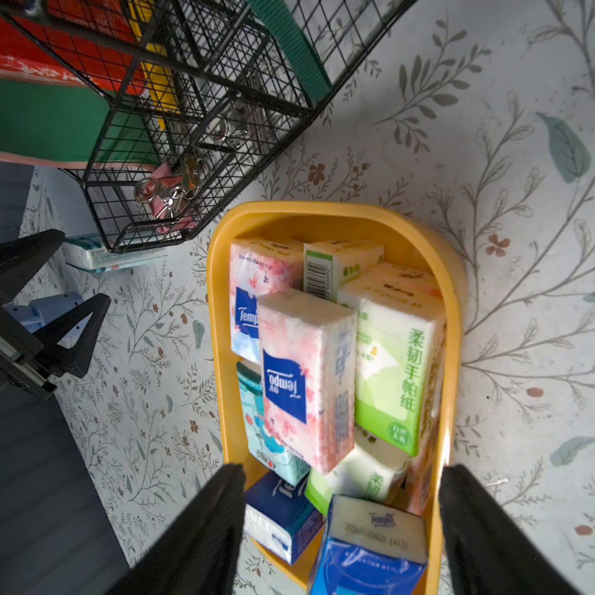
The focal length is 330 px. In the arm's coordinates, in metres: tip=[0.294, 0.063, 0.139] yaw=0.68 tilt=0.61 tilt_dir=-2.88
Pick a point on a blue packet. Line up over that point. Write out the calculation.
Blue packet: at (372, 559)
Spot straight below the gripper: (433, 376)
Error right in the picture ≈ -0.019 m
Error up in the picture ≈ -0.089 m
Picture right, in the arm's axes = (cos(yaw), sin(yaw)) = (cos(0.68), sin(0.68)) = (0.778, 0.629)
Picture up, in the arm's axes = (-sin(yaw), cos(yaw)) = (-0.629, 0.778)
Move = error right × picture right + error up × picture up = -0.019 × (0.778, 0.629) + (-0.089) × (-0.629, 0.778) = (0.041, -0.081) m
New position = tip + move = (0.294, 0.063) + (0.041, -0.081) = (0.335, -0.018) m
Length of the move = √(0.041² + (-0.081)²) = 0.091 m
Lined up before moving (within 0.02 m)? 0.091 ≥ 0.02, so no
